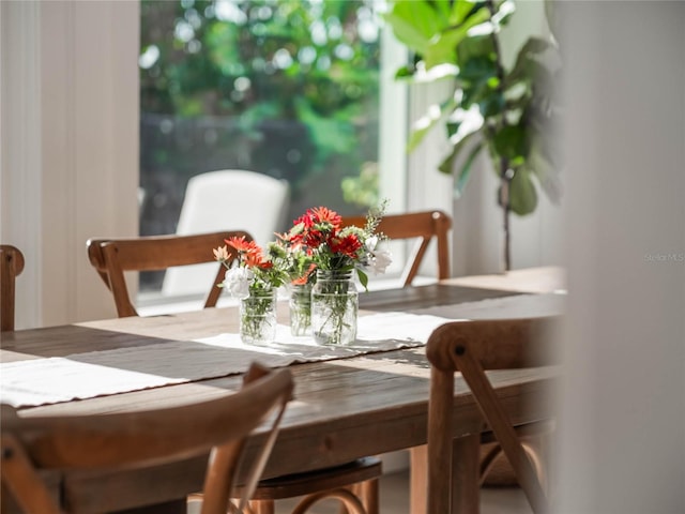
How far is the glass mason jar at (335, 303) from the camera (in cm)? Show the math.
Endpoints: (335, 270), (335, 346)
True size: about 13.2 cm
Apparent size = 346 - 270 = 76 px
Focal length: about 1640 px
Distance = focal length * true size / apparent size = 1640 * 13.2 / 76 = 284.8 cm
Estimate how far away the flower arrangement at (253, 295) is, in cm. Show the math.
Endpoints: (242, 235), (269, 344)
True size: about 19.4 cm
Apparent size = sqrt((269 - 242)^2 + (344 - 235)^2) = 112 px
Distance = focal length * true size / apparent size = 1640 * 19.4 / 112 = 284.1 cm
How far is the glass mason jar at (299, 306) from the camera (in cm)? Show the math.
Endpoints: (300, 285), (300, 336)
True size: about 9.2 cm
Apparent size = 336 - 285 = 51 px
Distance = focal length * true size / apparent size = 1640 * 9.2 / 51 = 295.8 cm
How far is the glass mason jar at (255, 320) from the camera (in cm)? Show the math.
Endpoints: (258, 290), (257, 345)
True size: about 9.6 cm
Apparent size = sqrt((258 - 257)^2 + (345 - 290)^2) = 55 px
Distance = focal length * true size / apparent size = 1640 * 9.6 / 55 = 286.3 cm
